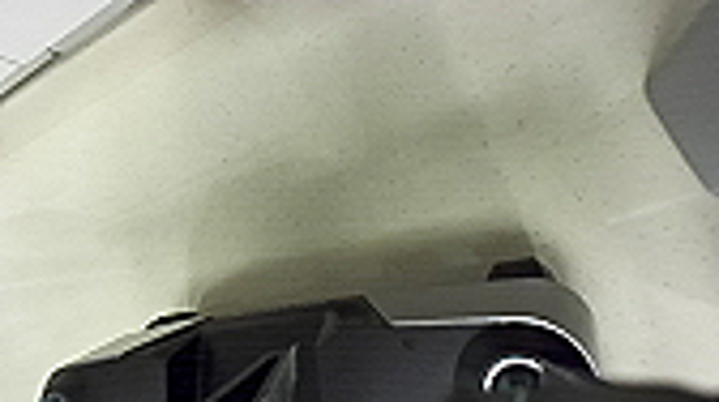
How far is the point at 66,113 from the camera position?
942 millimetres

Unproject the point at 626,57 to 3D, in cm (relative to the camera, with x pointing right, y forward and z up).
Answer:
(37.4, 53.9, 20.0)

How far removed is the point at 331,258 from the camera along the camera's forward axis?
2.173 ft

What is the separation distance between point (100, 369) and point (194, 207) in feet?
1.222

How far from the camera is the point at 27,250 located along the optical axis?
3.140 feet

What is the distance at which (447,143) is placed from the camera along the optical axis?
0.614m

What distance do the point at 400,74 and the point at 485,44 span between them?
141 millimetres

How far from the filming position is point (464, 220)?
0.592 meters

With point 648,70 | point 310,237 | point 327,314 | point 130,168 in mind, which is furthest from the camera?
point 130,168

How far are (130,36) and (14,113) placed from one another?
17.39 inches

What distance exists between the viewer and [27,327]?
0.937 metres

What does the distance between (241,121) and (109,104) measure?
377mm

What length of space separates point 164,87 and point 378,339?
0.755 meters

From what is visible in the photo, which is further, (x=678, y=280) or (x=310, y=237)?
(x=310, y=237)

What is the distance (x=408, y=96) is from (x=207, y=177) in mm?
427

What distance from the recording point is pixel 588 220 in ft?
1.749

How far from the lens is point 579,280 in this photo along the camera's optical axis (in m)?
0.525

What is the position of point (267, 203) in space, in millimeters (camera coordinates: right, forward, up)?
(-170, 718, -4)

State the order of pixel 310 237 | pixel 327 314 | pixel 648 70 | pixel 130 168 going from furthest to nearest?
1. pixel 130 168
2. pixel 310 237
3. pixel 648 70
4. pixel 327 314

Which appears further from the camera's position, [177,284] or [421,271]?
[177,284]

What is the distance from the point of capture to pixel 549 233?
1.800 feet

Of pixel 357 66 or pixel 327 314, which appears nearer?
pixel 327 314

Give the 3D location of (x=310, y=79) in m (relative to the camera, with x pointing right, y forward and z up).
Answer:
(-0.090, 0.711, 0.225)
